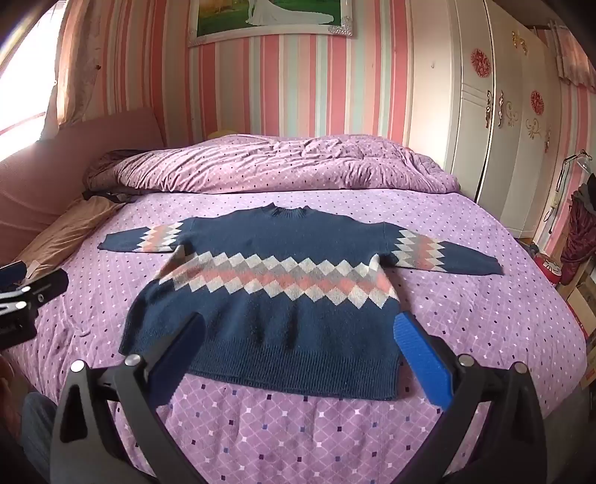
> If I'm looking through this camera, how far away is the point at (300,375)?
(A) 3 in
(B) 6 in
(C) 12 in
C
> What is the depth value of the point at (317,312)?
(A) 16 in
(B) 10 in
A
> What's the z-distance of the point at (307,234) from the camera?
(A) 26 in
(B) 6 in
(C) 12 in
A
